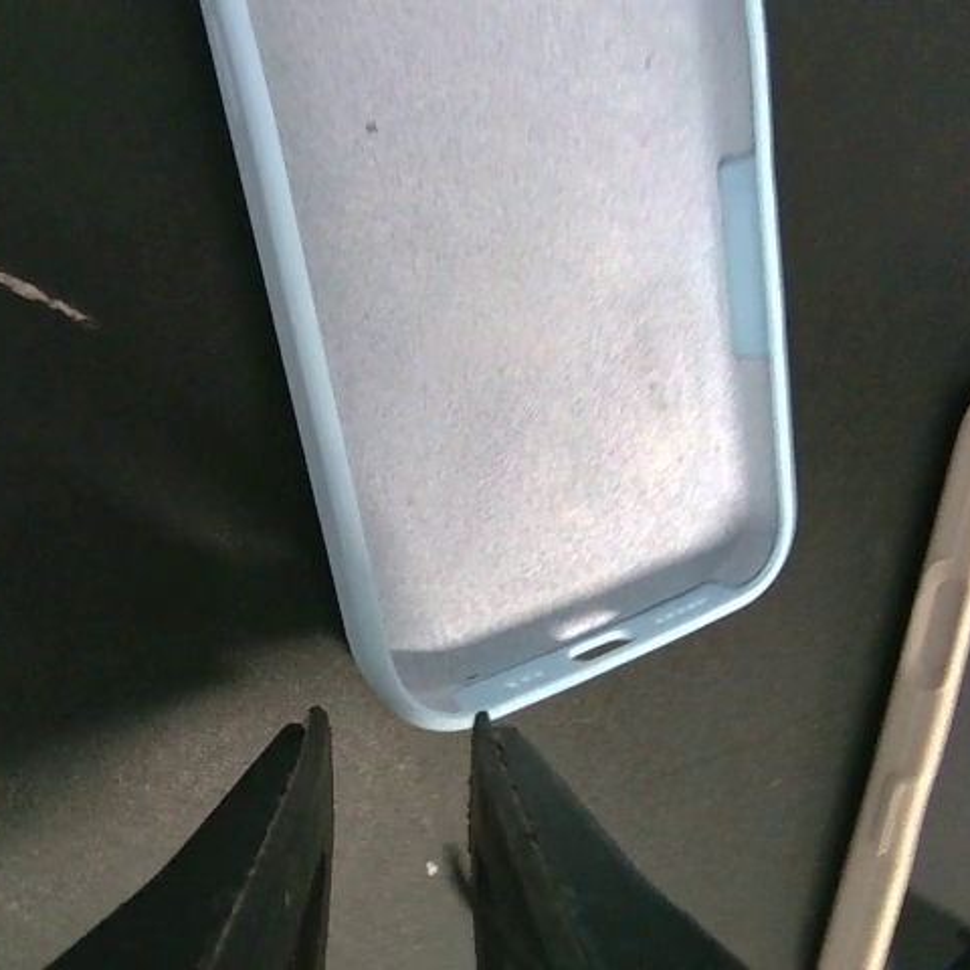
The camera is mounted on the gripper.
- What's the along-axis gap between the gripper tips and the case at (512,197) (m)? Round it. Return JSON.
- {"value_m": 0.04}
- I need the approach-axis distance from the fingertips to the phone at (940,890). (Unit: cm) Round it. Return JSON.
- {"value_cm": 5}
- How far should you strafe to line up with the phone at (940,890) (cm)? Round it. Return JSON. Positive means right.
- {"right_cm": 12}
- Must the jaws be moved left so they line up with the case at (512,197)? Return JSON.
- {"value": false}
